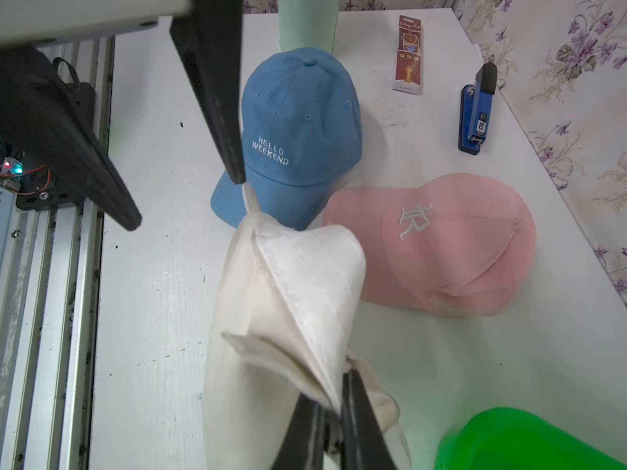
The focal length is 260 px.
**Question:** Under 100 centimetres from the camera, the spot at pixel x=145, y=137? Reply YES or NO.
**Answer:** YES

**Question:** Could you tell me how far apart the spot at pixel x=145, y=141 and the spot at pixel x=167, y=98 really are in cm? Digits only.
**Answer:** 8.4

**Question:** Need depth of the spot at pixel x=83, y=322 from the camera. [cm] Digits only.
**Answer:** 31.9

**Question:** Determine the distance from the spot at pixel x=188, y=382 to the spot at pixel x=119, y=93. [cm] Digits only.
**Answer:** 42.3

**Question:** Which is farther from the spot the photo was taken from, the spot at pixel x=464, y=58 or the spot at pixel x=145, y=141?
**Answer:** spot at pixel x=464, y=58

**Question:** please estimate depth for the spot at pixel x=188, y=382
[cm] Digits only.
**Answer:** 30.3

